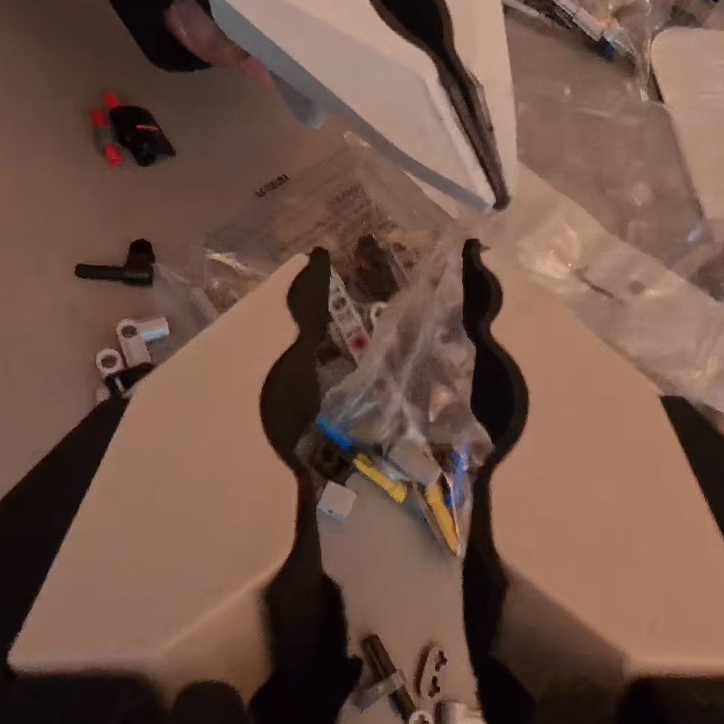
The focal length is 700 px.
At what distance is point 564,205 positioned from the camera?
27.6 centimetres

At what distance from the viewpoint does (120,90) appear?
27.1 cm

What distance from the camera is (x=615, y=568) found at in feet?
0.233

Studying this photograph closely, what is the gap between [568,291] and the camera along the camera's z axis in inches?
10.34
